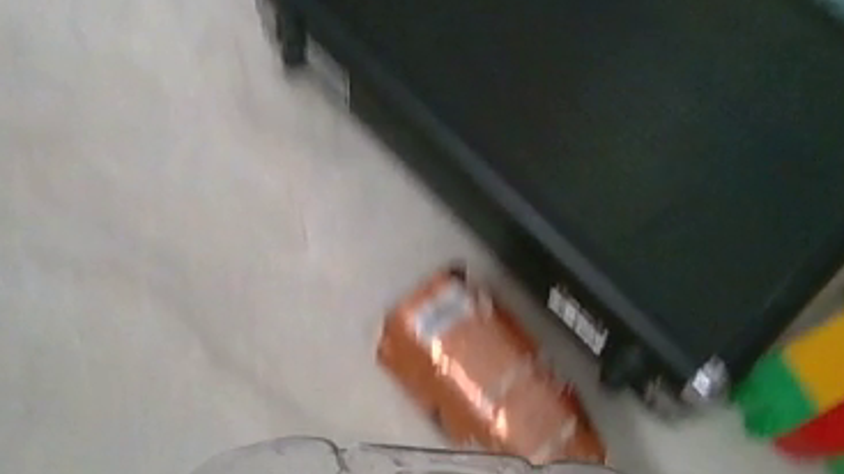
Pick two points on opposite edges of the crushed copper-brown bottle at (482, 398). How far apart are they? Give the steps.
Real size ≈ 5.1 cm
Opposite edges: (444, 433), (537, 350)
Apparent size = √((537 − 444)² + (433 − 350)²) = 125 px
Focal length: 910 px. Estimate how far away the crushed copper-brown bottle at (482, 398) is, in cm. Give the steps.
Distance from the camera = focal length × real size / apparent size = 910 × 5.1 / 125 = 37.1 cm
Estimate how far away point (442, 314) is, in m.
0.370
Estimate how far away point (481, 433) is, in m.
0.364
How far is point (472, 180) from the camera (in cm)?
40.1
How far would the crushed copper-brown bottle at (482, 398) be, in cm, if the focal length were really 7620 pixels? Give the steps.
Distance from the camera = focal length × real size / apparent size = 7620 × 5.1 / 125 = 310.9 cm
